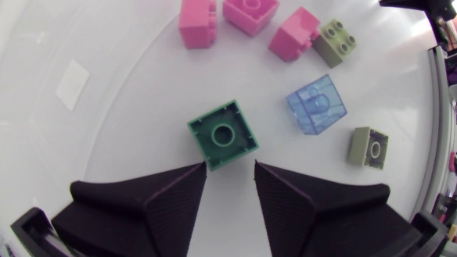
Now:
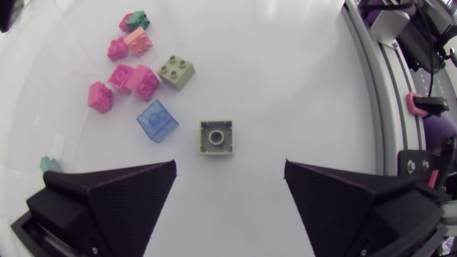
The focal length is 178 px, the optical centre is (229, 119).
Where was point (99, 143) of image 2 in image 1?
[178, 101]
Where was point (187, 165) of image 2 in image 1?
[327, 169]
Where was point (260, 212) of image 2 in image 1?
hidden
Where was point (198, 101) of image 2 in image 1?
[349, 91]
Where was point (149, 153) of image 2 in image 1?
[282, 143]
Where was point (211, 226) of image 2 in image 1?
hidden
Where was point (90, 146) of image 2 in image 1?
[152, 101]
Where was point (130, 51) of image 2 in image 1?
out of view
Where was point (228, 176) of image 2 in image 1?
hidden
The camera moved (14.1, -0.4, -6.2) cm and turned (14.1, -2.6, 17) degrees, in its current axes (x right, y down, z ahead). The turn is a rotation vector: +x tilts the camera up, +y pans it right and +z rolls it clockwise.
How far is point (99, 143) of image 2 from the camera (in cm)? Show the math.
Same point in image 1: (178, 101)
Lens distortion: too large to triangulate
Depth ≈ 18.6 cm
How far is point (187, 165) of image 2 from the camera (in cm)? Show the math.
Same point in image 1: (327, 169)
Lens distortion: too large to triangulate
Depth ≈ 17.3 cm
